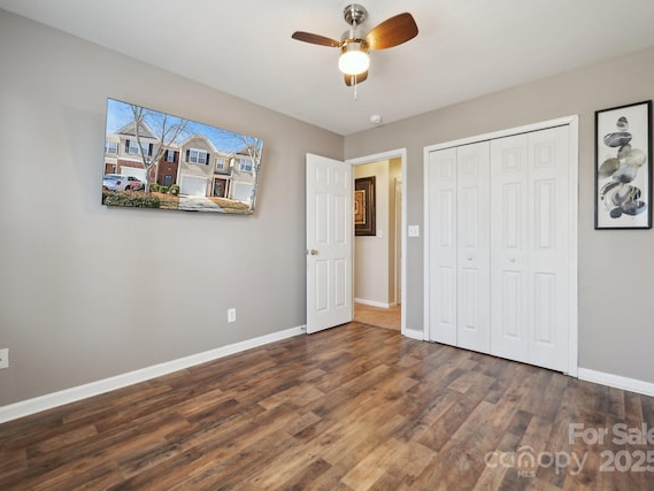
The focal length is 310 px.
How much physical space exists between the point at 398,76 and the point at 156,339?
9.92 ft

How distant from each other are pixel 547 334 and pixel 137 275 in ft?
11.4

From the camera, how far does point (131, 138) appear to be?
225 cm

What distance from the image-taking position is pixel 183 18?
2016mm

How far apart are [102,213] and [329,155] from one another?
2660mm

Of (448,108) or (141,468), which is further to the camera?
(448,108)

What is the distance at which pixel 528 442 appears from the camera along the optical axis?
1791 mm

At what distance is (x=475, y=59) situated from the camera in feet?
8.17

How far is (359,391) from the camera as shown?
235 cm

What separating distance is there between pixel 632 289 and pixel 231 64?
3.56 metres

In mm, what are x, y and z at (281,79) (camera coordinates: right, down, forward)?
(-413, -1470, 2790)

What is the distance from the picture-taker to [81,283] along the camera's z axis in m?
2.20

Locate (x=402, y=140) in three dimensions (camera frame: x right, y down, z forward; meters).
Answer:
(0.88, -1.22, 3.71)

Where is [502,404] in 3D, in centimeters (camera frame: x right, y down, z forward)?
(120, 109, 220)

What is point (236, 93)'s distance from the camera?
10.0 ft

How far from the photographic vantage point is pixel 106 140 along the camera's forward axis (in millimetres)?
2165

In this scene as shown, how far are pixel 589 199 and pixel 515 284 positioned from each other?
2.94 ft

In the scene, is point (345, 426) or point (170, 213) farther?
point (170, 213)

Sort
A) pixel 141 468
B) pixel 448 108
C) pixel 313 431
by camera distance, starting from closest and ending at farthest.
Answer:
pixel 141 468 → pixel 313 431 → pixel 448 108

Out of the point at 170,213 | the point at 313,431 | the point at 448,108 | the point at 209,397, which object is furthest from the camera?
the point at 448,108

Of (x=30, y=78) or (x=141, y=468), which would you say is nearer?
(x=141, y=468)

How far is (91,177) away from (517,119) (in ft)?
11.7

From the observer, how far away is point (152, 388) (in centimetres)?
239
